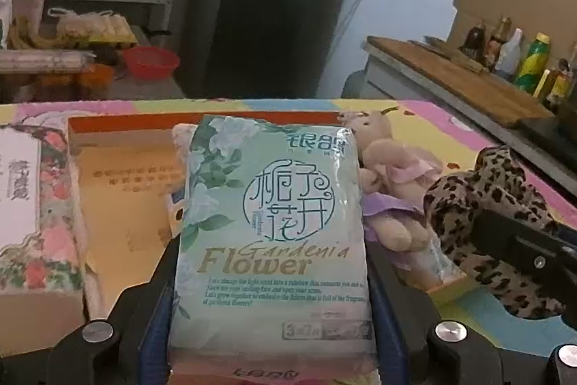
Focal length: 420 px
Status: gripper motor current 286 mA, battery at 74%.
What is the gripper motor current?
286 mA
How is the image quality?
The image is somewhat soft and grainy, with dim indoor lighting, but the main objects are clear.
Which one is closer up, the pale green tissue pack at (273, 241) or the orange-edged box at (123, 183)? Format: JSON
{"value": "pale green tissue pack"}
Could you tell me whether the pale green tissue pack at (273, 241) would fit into a gap 3cm wide? Format: JSON
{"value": false}
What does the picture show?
A black gripper holds a pale green floral packet over a colourful table with an open box and plush toys, with a kitchen counter behind.
